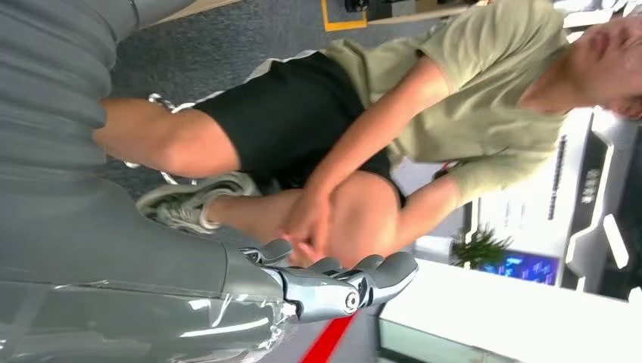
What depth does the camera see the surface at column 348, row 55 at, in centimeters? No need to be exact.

75

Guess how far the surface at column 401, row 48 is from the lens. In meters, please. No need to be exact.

0.70

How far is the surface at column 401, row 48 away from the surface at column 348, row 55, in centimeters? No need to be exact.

12

